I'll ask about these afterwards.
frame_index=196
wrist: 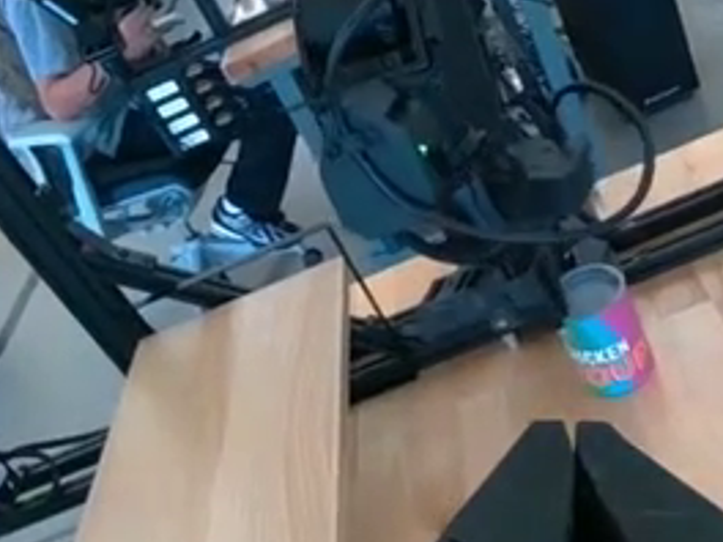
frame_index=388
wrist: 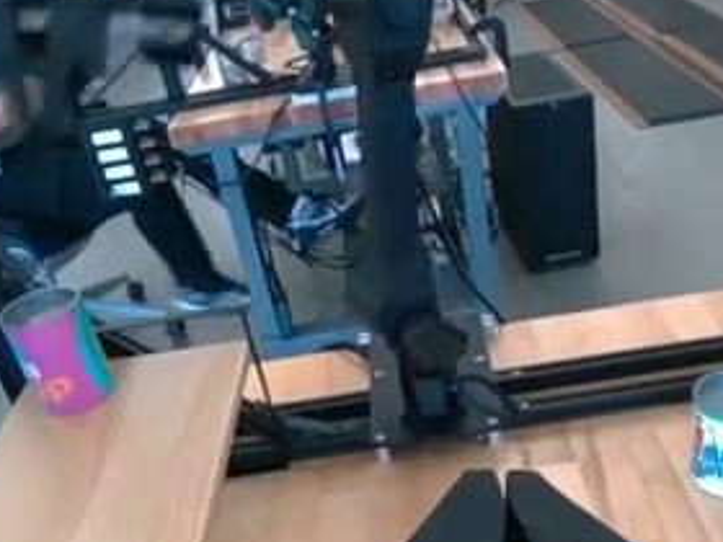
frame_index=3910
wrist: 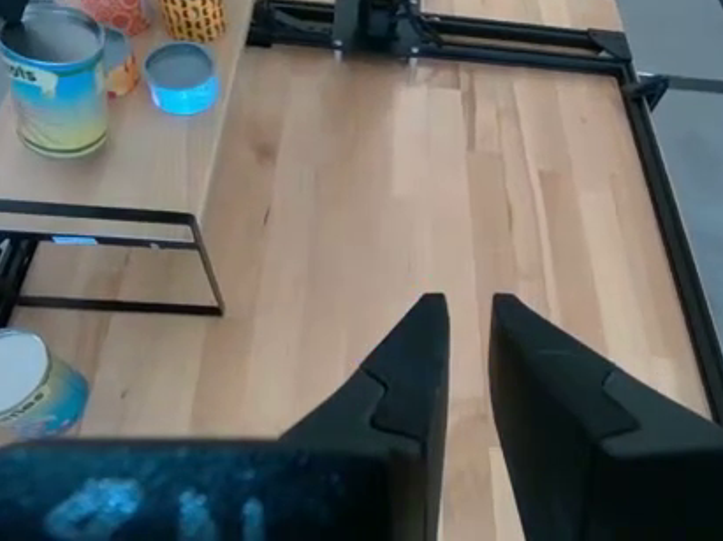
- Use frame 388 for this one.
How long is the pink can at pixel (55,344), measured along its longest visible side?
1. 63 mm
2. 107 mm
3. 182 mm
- 2
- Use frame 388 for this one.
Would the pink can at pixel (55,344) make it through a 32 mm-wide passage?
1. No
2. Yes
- 1
